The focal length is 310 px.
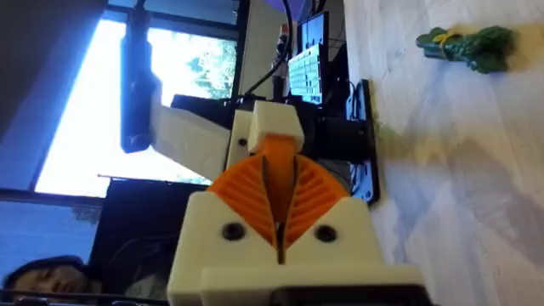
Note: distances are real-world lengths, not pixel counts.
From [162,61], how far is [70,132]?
3.206 feet

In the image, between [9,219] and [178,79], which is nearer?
[9,219]

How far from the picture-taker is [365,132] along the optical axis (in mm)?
447

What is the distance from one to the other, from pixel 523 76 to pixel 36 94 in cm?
273.1

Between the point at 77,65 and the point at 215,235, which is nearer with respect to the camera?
the point at 215,235

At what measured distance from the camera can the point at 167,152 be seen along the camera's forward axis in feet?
1.055

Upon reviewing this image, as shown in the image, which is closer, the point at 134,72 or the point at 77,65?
the point at 134,72

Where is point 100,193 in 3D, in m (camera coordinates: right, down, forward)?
(-1.202, 0.310, 2.135)

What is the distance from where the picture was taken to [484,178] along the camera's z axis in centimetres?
23.7

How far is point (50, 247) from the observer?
187.6 cm

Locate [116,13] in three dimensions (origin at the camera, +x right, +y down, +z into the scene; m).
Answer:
(-1.385, -1.180, 2.707)

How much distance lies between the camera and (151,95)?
31.2 centimetres

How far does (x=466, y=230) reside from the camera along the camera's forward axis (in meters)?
0.250

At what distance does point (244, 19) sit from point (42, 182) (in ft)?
6.799

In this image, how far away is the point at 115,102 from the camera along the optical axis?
94.25 inches

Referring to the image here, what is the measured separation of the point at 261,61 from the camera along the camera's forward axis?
2.727m

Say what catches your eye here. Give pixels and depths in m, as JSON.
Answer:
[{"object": "vegetable", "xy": [467, 44], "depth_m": 0.232}]

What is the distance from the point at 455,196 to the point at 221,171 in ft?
0.695
